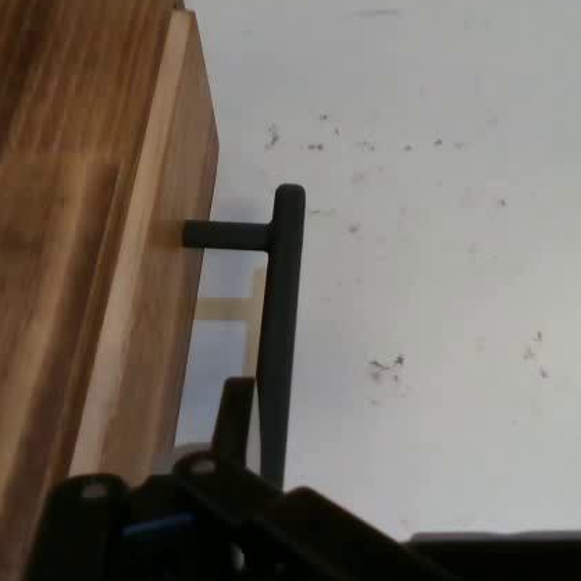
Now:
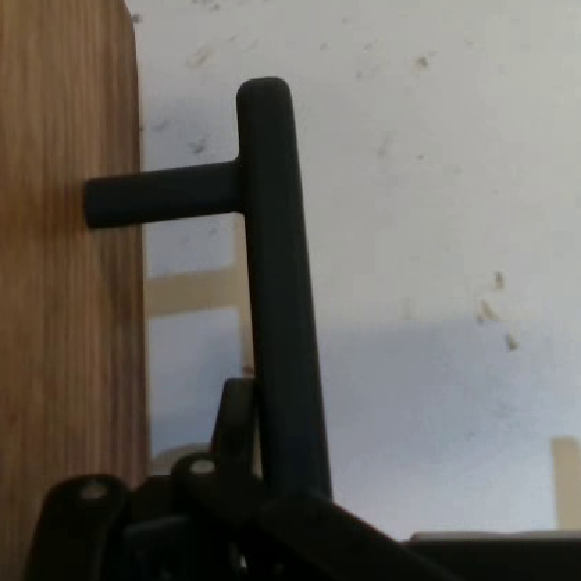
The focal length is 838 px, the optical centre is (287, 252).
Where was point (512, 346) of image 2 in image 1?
[544, 375]
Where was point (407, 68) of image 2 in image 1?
[494, 203]
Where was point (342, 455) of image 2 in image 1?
[429, 421]
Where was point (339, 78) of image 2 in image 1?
[450, 202]
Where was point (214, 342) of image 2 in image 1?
[354, 344]
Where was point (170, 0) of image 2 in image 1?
[345, 139]
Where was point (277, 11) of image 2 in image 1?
[413, 156]
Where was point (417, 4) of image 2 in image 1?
[504, 167]
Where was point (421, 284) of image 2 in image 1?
[490, 330]
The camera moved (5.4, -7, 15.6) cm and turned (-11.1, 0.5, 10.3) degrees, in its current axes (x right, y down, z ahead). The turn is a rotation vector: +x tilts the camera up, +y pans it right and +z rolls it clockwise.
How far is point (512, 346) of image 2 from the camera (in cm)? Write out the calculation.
In image 1: (544, 375)
Lens distortion: small
With the camera's turn undone = (544, 375) rotated by (11.1, -0.5, -10.3) degrees = (538, 166)
Shift in y = 166 - 346 = -180 px
Pixels from centre = 166 - 252 = -86 px
Depth = (focal length * move down - pixels from centre * move ahead) / shift = (838 * (-7) - (-86) * 15.6) / (-180) = (-5866 - (-1341.6)) / (-180) = -4524.4 / (-180) = 25.1 cm
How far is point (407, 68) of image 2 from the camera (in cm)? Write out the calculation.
In image 1: (494, 203)
Lens distortion: small
With the camera's turn undone = (494, 203) rotated by (11.1, -0.5, -10.3) degrees = (466, 0)
Shift in y = 0 - 68 = -68 px
Pixels from centre = 0 - 252 = -252 px
Depth = (focal length * move down - pixels from centre * move ahead) / shift = (838 * (-7) - (-252) * 15.6) / (-68) = (-5866 - (-3931.2)) / (-68) = -1934.8 / (-68) = 28.5 cm
